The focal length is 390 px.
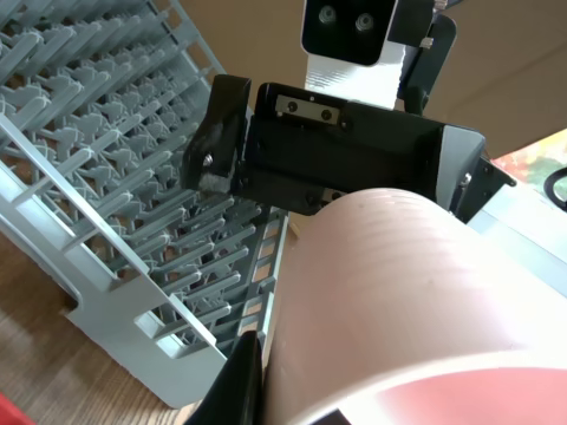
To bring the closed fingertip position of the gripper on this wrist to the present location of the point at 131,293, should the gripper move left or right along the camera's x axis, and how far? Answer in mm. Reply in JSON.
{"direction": "left", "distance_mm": 127}

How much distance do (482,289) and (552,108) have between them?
0.82m

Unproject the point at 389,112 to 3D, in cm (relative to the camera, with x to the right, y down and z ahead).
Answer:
(5.4, -5.1, 19.6)

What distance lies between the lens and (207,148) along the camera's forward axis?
16.2cm

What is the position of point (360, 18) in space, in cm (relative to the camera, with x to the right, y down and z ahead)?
(3.6, -9.2, 18.2)

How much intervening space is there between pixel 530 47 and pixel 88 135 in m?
0.71

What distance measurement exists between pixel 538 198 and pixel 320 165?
163mm

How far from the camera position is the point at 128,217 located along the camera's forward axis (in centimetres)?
44.4

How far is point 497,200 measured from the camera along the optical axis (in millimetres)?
267

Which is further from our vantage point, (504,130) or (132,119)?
(504,130)

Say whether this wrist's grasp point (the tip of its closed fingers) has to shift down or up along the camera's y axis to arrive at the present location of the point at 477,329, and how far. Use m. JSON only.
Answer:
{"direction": "up", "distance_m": 0.020}

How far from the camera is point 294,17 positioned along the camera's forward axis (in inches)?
26.13

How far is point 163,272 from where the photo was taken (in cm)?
45.0

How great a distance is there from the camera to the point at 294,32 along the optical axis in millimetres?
674

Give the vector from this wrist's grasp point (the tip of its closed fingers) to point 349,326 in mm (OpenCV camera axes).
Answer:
(13, -17, -38)

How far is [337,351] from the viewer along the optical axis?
54mm

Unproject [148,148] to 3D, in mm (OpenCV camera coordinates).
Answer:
(-188, -89, 527)

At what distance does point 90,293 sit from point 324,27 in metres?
0.28

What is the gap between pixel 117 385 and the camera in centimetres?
35.8

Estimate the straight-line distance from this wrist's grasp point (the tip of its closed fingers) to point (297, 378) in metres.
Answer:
0.03

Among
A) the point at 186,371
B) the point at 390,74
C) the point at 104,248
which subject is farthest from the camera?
the point at 186,371

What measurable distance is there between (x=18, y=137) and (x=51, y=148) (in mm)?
150

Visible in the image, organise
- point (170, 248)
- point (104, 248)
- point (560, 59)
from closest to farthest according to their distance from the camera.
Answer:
point (104, 248)
point (170, 248)
point (560, 59)

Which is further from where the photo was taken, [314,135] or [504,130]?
[504,130]

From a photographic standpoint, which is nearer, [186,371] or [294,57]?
[186,371]

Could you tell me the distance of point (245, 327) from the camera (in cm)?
45.6

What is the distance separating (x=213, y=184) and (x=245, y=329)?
1.021 ft
